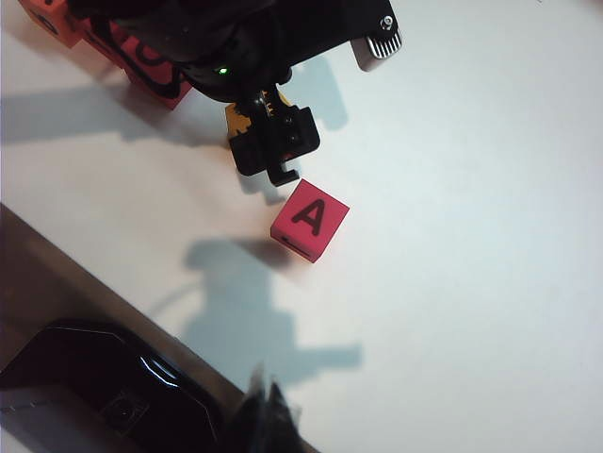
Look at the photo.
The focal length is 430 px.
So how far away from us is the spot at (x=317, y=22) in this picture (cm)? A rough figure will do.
25 centimetres

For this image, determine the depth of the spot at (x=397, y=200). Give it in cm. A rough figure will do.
44 centimetres

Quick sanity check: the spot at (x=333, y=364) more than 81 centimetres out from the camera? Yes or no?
no

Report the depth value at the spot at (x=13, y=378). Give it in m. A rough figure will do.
0.91 metres

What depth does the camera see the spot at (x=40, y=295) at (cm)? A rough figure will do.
107 centimetres

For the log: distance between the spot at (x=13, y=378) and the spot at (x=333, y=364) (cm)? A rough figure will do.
84 centimetres

